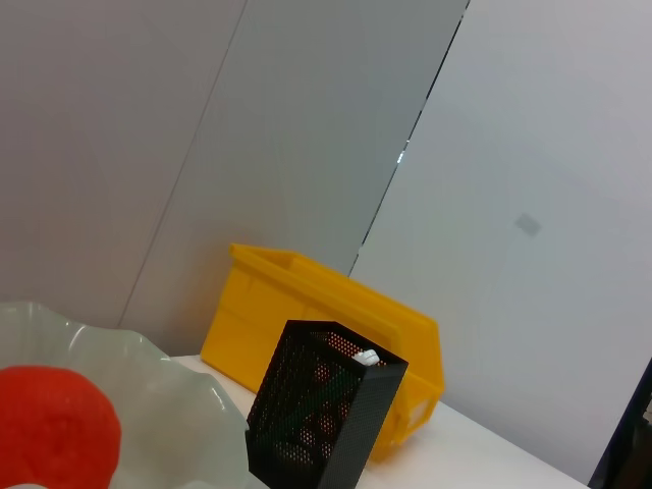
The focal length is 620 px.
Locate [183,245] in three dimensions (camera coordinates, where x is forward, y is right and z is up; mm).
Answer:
(592, -129, 1)

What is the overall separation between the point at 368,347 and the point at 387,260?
421mm

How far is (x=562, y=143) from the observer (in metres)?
0.81

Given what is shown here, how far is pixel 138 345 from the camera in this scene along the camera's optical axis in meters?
0.43

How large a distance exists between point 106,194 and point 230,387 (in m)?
0.21

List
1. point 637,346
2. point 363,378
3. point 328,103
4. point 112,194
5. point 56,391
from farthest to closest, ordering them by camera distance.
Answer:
1. point 637,346
2. point 328,103
3. point 112,194
4. point 363,378
5. point 56,391

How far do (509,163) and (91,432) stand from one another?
67.7 cm

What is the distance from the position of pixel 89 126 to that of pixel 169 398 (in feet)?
0.68

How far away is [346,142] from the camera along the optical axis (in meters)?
0.76

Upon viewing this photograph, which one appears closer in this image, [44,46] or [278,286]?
[44,46]

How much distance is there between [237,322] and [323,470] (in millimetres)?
204

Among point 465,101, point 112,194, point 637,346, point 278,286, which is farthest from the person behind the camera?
point 465,101

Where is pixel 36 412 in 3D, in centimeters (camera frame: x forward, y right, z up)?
(29.0, -13.1, -7.7)

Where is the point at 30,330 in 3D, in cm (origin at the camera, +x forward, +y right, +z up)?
(41.1, -18.9, -5.5)

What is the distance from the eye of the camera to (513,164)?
0.84 meters

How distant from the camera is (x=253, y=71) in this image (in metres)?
0.58

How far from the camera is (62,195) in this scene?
0.46 metres

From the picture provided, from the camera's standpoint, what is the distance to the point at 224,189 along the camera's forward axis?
60.9 centimetres

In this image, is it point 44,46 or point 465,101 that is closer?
point 44,46

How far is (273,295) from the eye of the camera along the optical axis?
0.56 m

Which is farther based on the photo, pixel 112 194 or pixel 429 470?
pixel 429 470

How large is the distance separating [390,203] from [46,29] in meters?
0.57

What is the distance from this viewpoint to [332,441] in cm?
41.1
